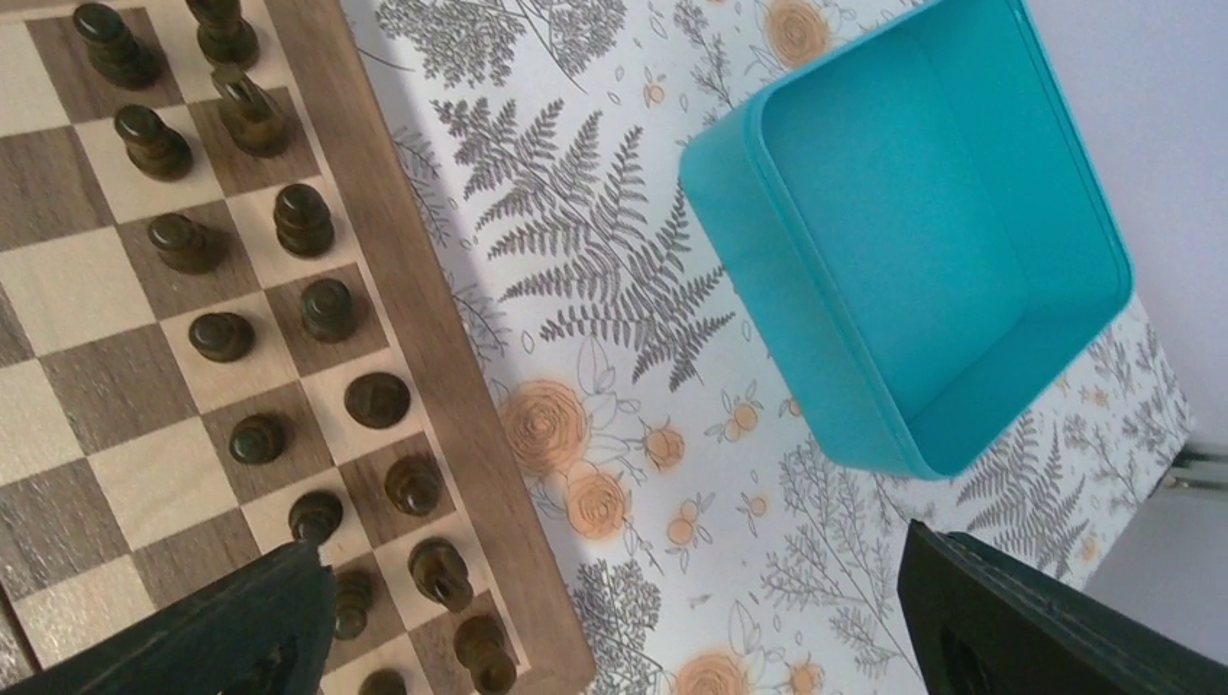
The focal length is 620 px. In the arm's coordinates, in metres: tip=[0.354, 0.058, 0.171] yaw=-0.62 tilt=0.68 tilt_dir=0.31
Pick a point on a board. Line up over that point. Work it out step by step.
Board: pixel (138, 514)
Where the gripper would land: (465, 479)
Gap right in the image ≈ -0.096 m
Gap up in the image ≈ -0.006 m
Image right, in the arm's axes = (cos(yaw), sin(yaw)) = (cos(-0.62), sin(-0.62)) = (0.814, -0.581)
Image up, in the arm's axes = (-sin(yaw), cos(yaw)) = (0.581, 0.814)
Move = gap right * image right + gap up * image up = -0.096 * (0.814, -0.581) + (-0.006) * (0.581, 0.814) = (-0.082, 0.051) m
New position = tip + move = (0.354, 0.058) + (-0.082, 0.051) = (0.272, 0.109) m
Length of the move = sqrt((-0.082)^2 + 0.051^2) = 0.097 m
Lined up already (within 0.02 m)? 0.097 >= 0.02, so no
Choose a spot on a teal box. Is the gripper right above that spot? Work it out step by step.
Teal box: pixel (892, 188)
Where the gripper would land: (465, 479)
Gap right in the image ≈ 0.226 m
Gap up in the image ≈ 0.140 m
Image right, in the arm's axes = (cos(yaw), sin(yaw)) = (cos(-0.62), sin(-0.62)) = (0.814, -0.581)
Image up, in the arm's axes = (-sin(yaw), cos(yaw)) = (0.581, 0.814)
Move = gap right * image right + gap up * image up = 0.226 * (0.814, -0.581) + 0.140 * (0.581, 0.814) = (0.265, -0.017) m
New position = tip + move = (0.354, 0.058) + (0.265, -0.017) = (0.619, 0.041) m
Length of the move = sqrt(0.265^2 + (-0.017)^2) = 0.266 m
Lined up (within 0.02 m)? 0.266 >= 0.02, so no
